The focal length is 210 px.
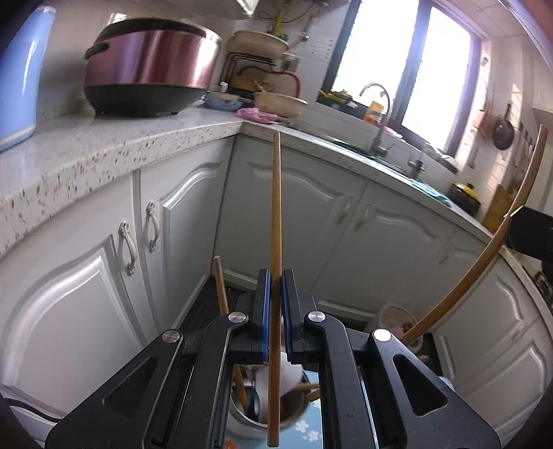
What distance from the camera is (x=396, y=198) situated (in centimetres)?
63.8

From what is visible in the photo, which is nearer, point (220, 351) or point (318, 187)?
point (220, 351)

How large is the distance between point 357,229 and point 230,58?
1.020 meters

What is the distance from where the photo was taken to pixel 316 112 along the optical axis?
1.045 metres

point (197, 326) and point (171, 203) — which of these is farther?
point (197, 326)

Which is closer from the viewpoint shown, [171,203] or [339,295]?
[171,203]

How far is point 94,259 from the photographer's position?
21.5 cm

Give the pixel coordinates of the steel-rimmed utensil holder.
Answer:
(242, 420)

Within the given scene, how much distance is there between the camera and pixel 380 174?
0.591 meters

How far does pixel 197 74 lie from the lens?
33.1cm

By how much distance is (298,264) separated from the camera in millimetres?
849

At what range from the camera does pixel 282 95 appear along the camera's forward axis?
2.493ft

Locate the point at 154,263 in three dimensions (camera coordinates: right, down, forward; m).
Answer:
(-0.254, 0.079, 0.402)

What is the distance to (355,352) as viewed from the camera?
0.212 ft

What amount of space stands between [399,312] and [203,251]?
92.1 cm

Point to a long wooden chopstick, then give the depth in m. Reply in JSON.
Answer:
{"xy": [275, 207], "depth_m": 0.146}

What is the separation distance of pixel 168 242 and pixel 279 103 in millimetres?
705

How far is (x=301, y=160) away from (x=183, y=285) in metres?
0.554

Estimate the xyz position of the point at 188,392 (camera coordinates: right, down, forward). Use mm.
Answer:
(-24, 47, 42)
